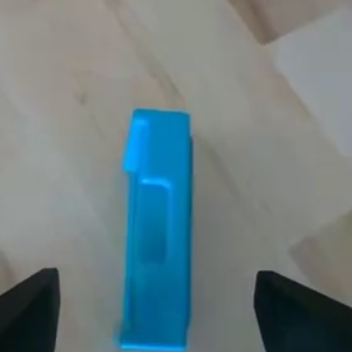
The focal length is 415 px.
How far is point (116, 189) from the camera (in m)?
0.141
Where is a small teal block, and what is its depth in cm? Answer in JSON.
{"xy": [156, 234], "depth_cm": 10.3}
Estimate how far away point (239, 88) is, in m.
0.155
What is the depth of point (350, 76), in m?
0.160
